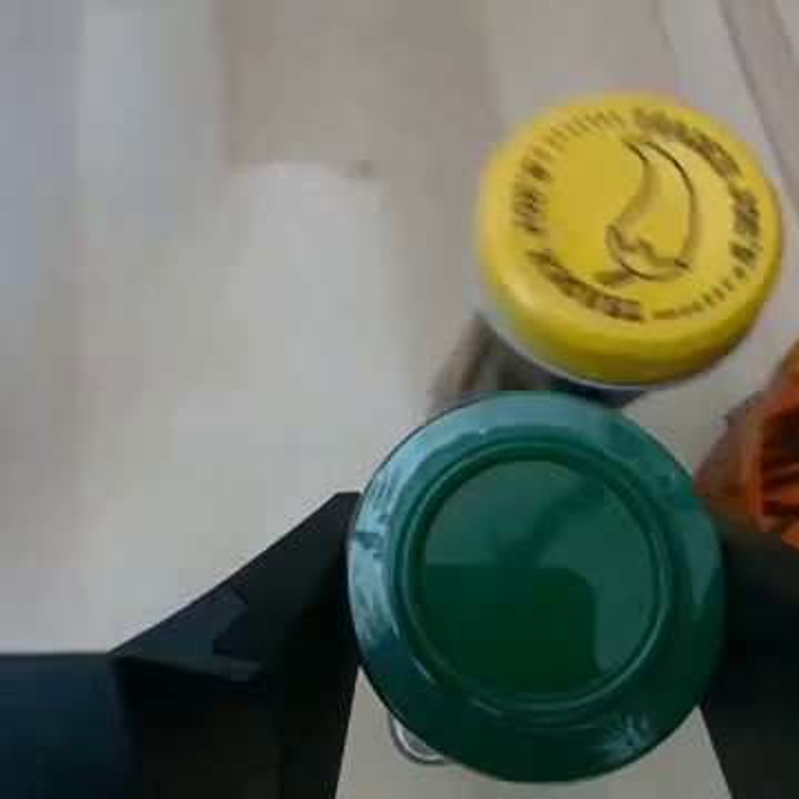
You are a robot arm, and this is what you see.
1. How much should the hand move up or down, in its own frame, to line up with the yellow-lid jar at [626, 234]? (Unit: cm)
up 4.3
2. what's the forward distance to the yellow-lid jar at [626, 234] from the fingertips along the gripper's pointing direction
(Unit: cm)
1.6
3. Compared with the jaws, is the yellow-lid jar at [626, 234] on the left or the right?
right
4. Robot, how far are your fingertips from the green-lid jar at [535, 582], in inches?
1.2
